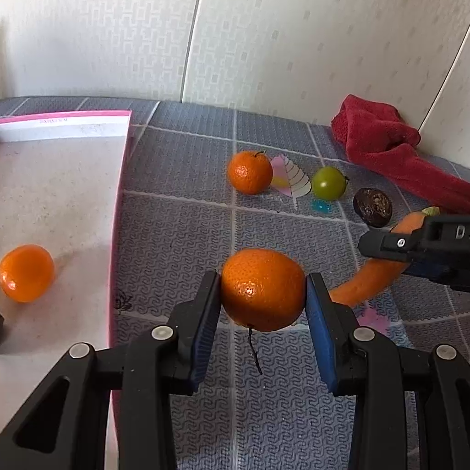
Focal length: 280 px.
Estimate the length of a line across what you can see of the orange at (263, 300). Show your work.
True size ≈ 3.5 cm
Edges: (263, 248), (263, 331)
Size in pixels = 331 − 248 = 83 px
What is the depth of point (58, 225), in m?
0.172
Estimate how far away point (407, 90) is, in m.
0.375
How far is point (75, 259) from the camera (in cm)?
15.9
